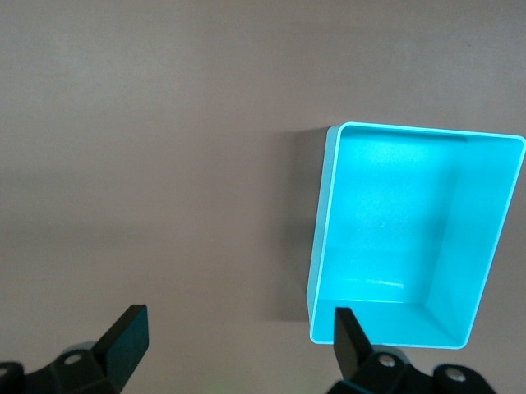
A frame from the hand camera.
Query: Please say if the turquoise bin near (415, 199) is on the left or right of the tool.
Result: right
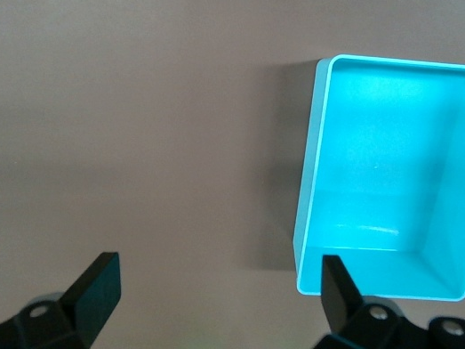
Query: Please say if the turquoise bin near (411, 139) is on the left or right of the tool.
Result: right
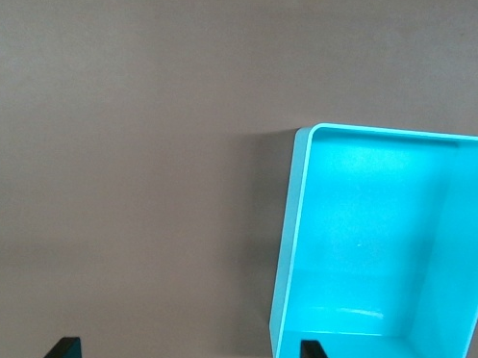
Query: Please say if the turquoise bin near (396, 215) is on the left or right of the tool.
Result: right
